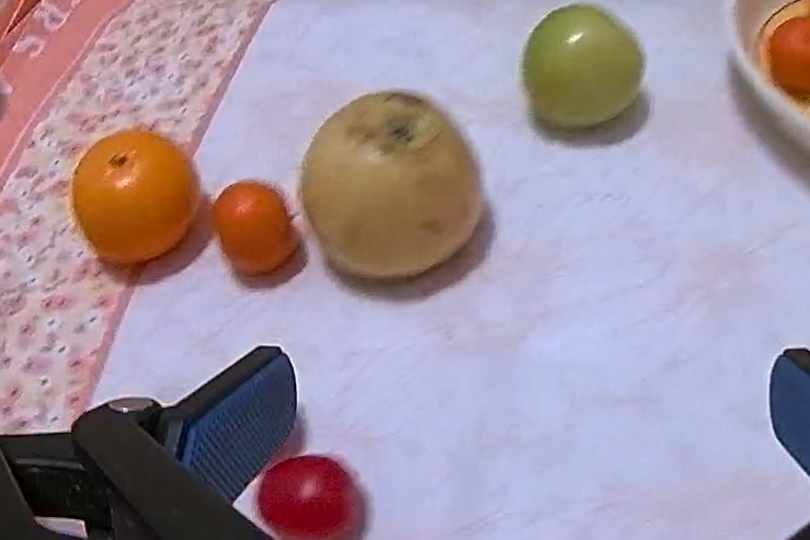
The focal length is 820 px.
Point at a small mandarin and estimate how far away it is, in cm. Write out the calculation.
Location: (257, 228)
Edges: (234, 184), (275, 274)
Size in pixels = sqrt((275 - 234)**2 + (274 - 184)**2) = 99 px
Actual size ~ 3.9 cm
Depth = focal length * actual size / size in pixels = 820 * 3.9 / 99 = 32.3 cm
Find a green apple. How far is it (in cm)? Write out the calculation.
Location: (583, 67)
Edges: (564, 6), (599, 128)
Size in pixels = sqrt((599 - 564)**2 + (128 - 6)**2) = 127 px
Actual size ~ 5.6 cm
Depth = focal length * actual size / size in pixels = 820 * 5.6 / 127 = 36.2 cm
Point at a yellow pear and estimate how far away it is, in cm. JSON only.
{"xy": [391, 184], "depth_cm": 28.9}
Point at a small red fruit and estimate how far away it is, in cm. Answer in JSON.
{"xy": [309, 500], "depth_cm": 23.3}
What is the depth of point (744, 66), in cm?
35.5
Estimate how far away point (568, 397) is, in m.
0.28
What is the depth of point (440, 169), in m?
0.30
